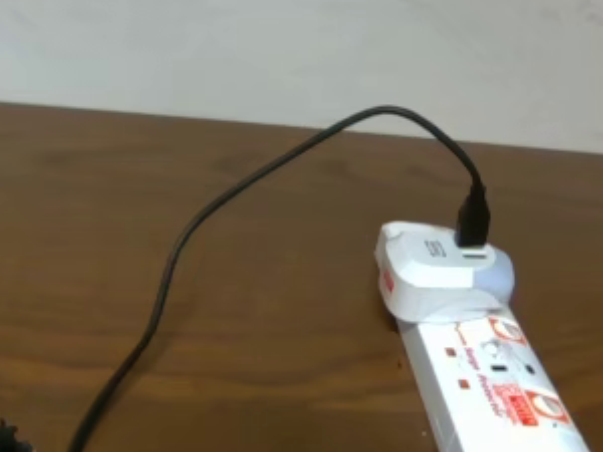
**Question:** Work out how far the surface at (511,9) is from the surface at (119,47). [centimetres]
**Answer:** 35.1

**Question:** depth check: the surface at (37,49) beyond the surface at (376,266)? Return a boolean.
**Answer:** true

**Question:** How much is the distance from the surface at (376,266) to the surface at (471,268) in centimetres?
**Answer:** 9.8

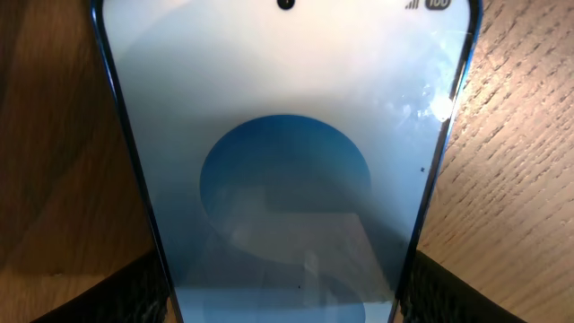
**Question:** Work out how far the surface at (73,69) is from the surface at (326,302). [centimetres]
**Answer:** 9.7

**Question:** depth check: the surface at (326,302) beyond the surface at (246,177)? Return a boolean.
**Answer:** true

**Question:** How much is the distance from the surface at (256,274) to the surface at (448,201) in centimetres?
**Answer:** 6.5

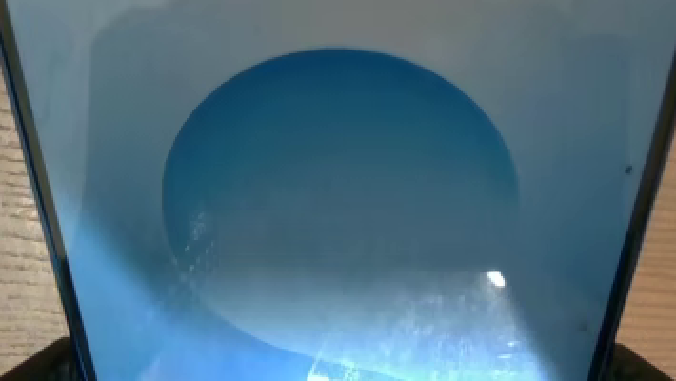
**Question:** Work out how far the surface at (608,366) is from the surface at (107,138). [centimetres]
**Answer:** 7.2

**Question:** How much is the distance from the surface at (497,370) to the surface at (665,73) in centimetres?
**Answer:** 4.4

